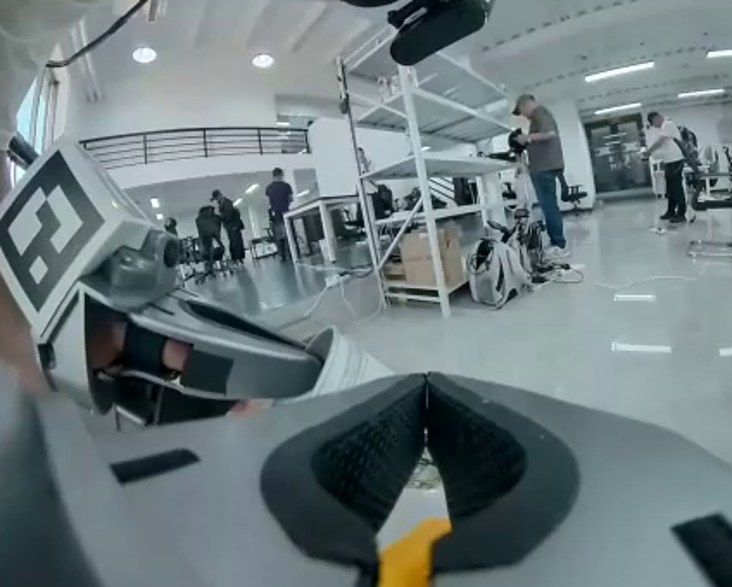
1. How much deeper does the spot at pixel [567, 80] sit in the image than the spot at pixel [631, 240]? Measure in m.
1.1 meters more distance.
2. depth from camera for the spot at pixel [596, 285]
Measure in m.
Around 1.3 meters.
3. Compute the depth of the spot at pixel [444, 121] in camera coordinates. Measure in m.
Looks like 1.8 meters.
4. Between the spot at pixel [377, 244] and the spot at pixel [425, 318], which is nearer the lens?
The spot at pixel [425, 318] is nearer.
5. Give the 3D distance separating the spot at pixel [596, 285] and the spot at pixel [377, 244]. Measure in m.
1.6 meters or so.
